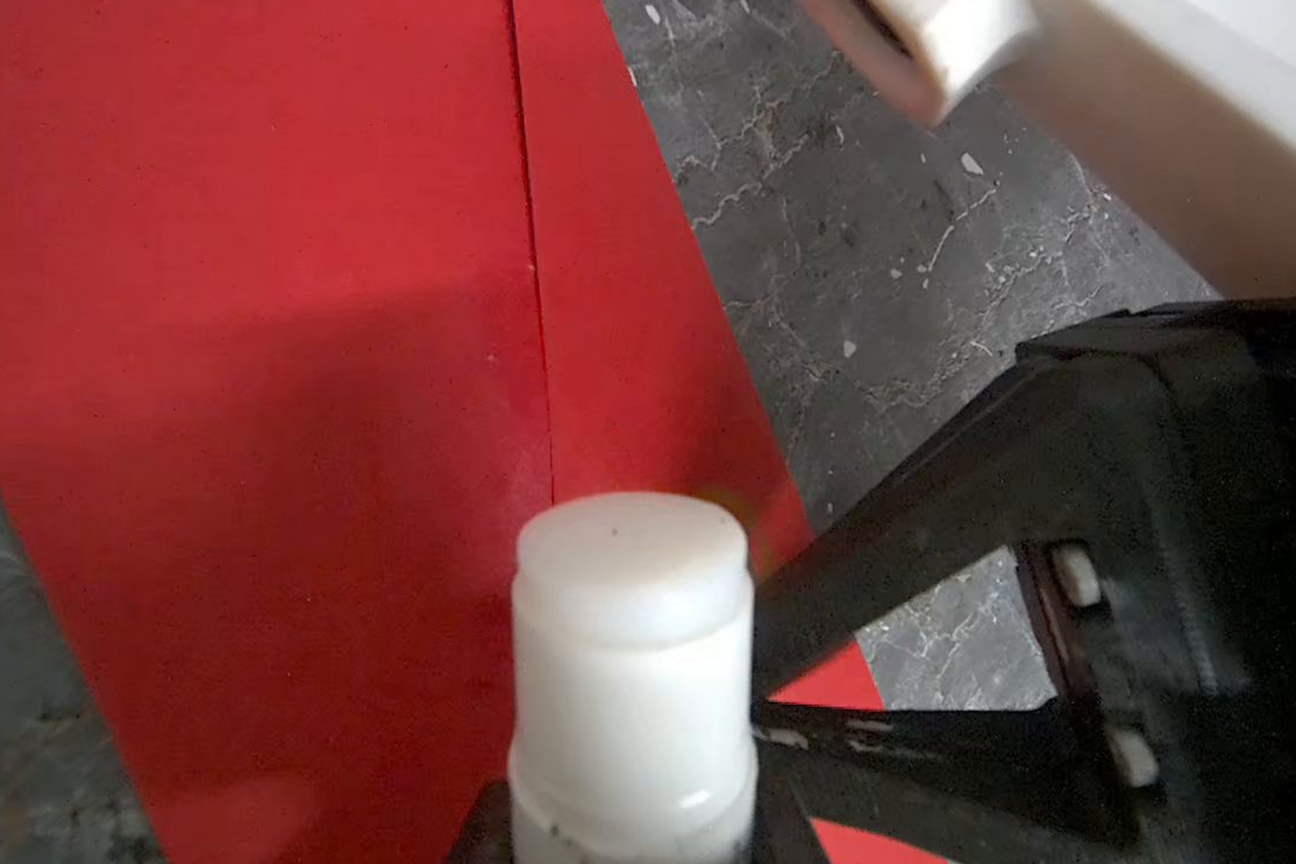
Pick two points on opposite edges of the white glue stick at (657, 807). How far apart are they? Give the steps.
Physical size ≈ 2.3 cm
Opposite edges: (511, 807), (754, 807)
Size in the image = 754 - 511 = 243 px
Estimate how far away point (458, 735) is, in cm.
11.0
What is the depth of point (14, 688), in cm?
8.5
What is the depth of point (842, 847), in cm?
14.2
